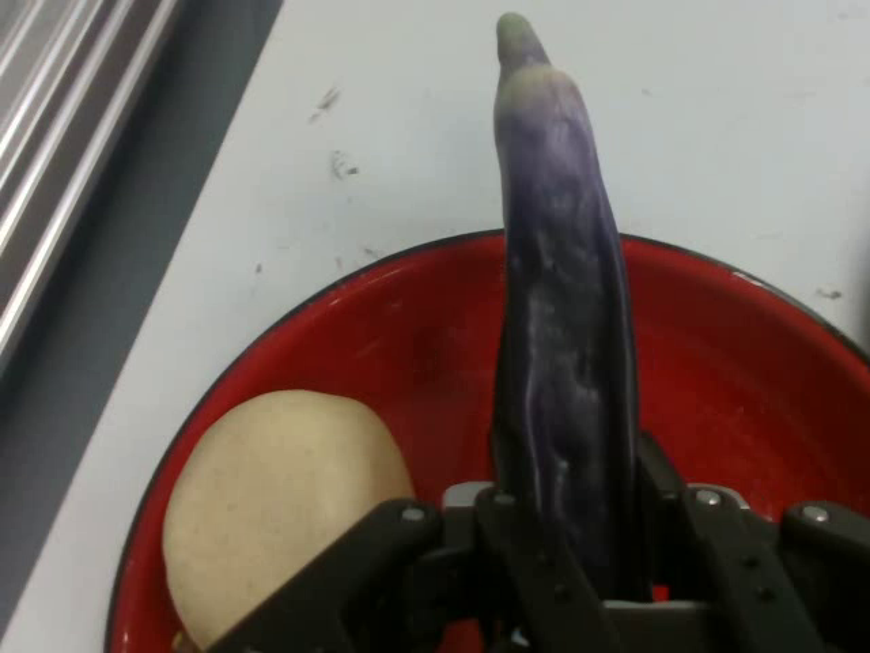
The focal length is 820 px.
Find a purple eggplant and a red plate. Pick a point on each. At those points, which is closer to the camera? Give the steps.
Purple eggplant: at (564, 369), depth: about 16.2 cm
Red plate: at (761, 369), depth: about 25.2 cm
Comparison: 16.2 < 25.2
Closer: purple eggplant
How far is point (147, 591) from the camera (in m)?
0.243
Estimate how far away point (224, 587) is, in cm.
21.0
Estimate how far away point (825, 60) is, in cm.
32.2
